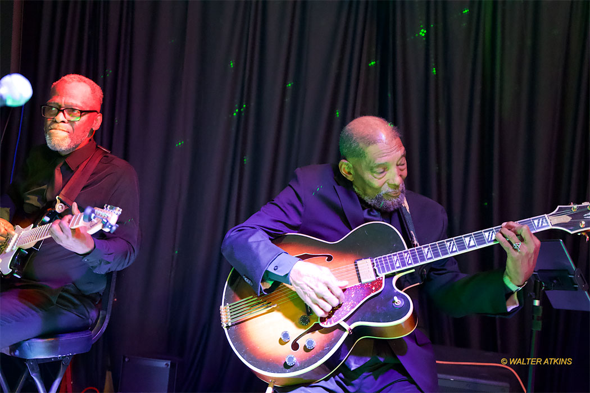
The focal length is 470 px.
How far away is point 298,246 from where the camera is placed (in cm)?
236

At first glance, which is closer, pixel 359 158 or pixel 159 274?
pixel 359 158

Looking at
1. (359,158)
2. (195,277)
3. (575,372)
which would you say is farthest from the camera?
(195,277)

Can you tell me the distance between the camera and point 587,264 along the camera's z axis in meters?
2.94

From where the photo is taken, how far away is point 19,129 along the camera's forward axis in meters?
3.68

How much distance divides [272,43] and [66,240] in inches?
82.5

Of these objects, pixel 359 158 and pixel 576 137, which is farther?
pixel 576 137

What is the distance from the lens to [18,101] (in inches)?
101

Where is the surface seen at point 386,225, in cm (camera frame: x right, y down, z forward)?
(44, 14, 228)

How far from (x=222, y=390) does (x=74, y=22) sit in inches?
121

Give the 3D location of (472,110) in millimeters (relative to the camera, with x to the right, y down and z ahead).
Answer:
(1233, -600, 3266)

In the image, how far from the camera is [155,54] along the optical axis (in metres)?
3.68

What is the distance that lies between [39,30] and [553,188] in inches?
159

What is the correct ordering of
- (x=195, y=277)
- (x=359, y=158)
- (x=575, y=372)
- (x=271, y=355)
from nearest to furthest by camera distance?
(x=271, y=355), (x=359, y=158), (x=575, y=372), (x=195, y=277)

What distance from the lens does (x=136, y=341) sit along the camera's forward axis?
3.52 m

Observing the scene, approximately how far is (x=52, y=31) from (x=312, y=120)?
2.25 meters

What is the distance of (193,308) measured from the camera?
348 cm

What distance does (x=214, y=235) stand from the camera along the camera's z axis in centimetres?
355

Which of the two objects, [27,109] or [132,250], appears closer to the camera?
[132,250]

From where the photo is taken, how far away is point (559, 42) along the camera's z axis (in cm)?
311

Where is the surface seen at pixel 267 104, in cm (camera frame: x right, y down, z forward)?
(-21, -70, 356)

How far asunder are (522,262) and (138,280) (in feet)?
8.81

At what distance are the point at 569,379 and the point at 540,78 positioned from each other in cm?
195
